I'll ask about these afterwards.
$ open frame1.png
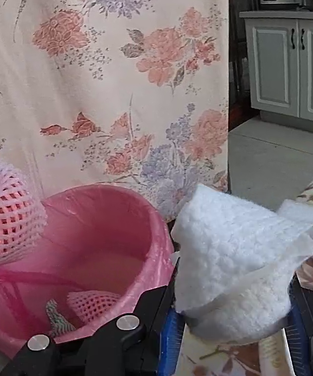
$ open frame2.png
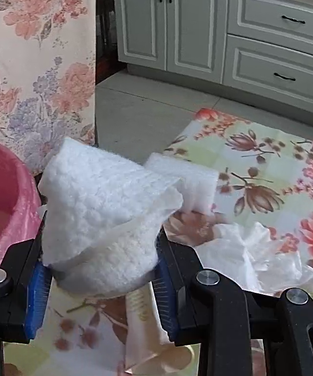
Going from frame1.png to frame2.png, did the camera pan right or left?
right
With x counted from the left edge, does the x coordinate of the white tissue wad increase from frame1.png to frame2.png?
no
